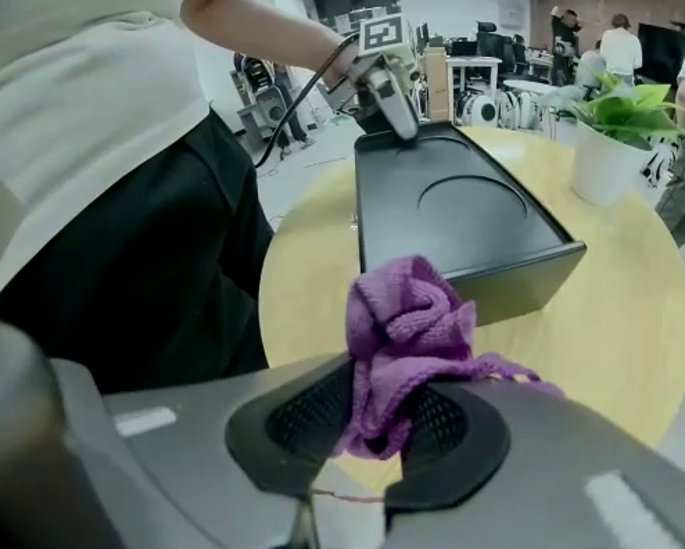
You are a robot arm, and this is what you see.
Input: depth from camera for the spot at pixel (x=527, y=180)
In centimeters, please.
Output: 21 centimetres
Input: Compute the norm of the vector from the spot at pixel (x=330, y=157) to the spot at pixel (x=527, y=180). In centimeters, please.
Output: 232 centimetres
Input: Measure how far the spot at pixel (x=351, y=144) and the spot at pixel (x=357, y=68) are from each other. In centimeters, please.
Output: 240 centimetres
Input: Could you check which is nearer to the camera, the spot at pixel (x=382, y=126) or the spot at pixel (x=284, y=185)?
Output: the spot at pixel (x=382, y=126)
